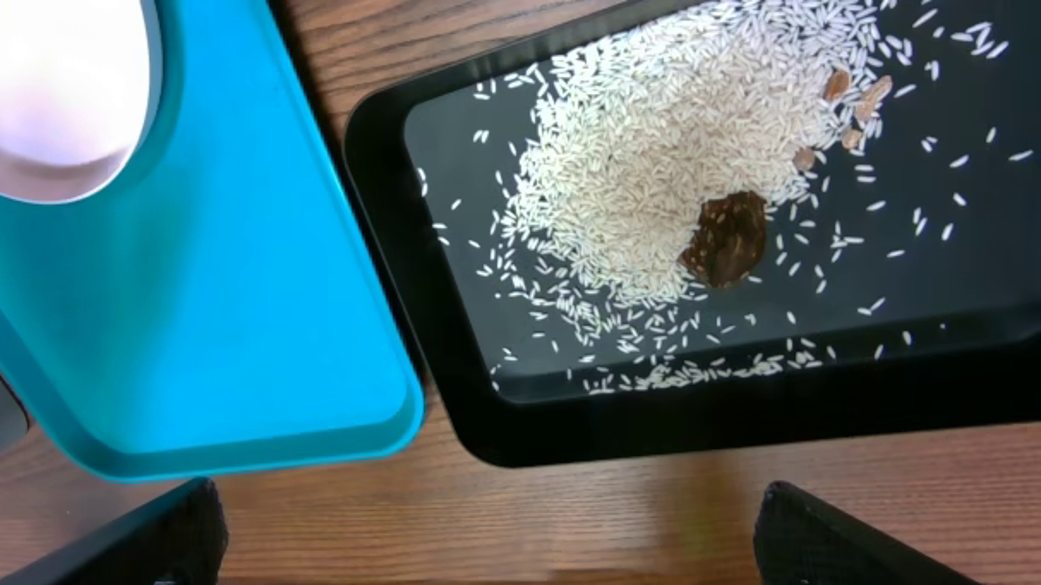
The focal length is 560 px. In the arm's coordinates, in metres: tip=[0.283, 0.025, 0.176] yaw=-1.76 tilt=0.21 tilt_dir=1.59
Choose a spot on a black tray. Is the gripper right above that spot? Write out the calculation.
Black tray: pixel (947, 383)
Spot straight below the gripper: (572, 207)
Offset right in the picture ≈ 0.167 m
Offset up in the picture ≈ -0.063 m
Picture right, in the arm's axes = (cos(yaw), sin(yaw)) = (cos(-1.76), sin(-1.76)) = (-0.188, -0.982)
Picture up, in the arm's axes = (-sin(yaw), cos(yaw)) = (0.982, -0.188)
Move = offset right × picture right + offset up × picture up = 0.167 × (-0.188, -0.982) + (-0.063) × (0.982, -0.188) = (-0.093, -0.152) m
Target = tip + move = (0.283, 0.025) + (-0.093, -0.152) = (0.190, -0.127) m
Distance to move = √((-0.093)² + (-0.152)²) = 0.178 m
Lined up (within 0.02 m)? 0.178 ≥ 0.02, so no
